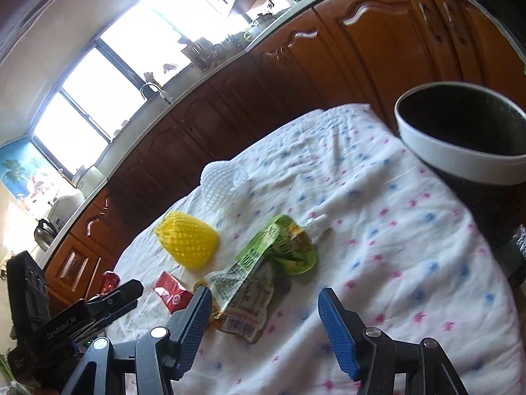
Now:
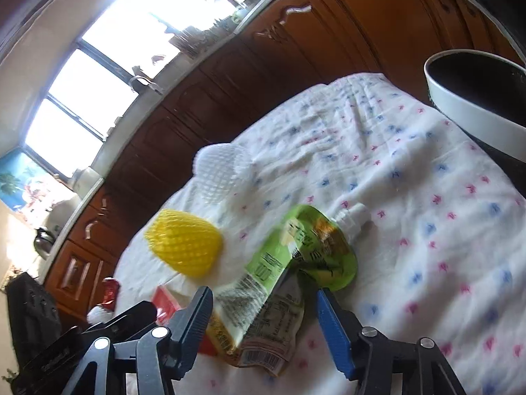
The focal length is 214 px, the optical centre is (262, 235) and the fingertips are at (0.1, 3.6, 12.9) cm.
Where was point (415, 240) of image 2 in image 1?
[361, 240]
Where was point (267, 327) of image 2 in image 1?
[247, 302]
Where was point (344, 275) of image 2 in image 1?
[307, 265]
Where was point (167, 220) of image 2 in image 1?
[175, 219]
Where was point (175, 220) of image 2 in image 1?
[182, 220]
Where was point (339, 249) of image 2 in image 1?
[304, 246]
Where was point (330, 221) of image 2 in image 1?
[299, 226]
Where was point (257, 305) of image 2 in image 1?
[241, 283]
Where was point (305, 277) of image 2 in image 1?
[277, 265]
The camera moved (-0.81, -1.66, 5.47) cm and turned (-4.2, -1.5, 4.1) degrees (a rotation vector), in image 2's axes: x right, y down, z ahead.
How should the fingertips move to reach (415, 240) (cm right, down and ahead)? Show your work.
Match in image 1: (361, 240)
Lens distortion: too large to triangulate
Estimated depth ≈ 10.6 cm
Right of the camera ≈ 9.4 cm
Down from the camera ≈ 0.3 cm
Offset = (right, down, depth) − fingertips = (9.4, 0.3, 10.6) − (0.1, 3.6, 12.9) = (9.3, -3.3, -2.3) cm
Between the fingers? no
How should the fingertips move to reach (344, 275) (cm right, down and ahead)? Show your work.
Match in image 1: (307, 265)
Lens distortion: too large to triangulate
Estimated depth ≈ 12.3 cm
Right of the camera ≈ 5.1 cm
Down from the camera ≈ 2.4 cm
Offset = (right, down, depth) − fingertips = (5.1, 2.4, 12.3) − (0.1, 3.6, 12.9) = (5.0, -1.2, -0.6) cm
Between the fingers? maybe
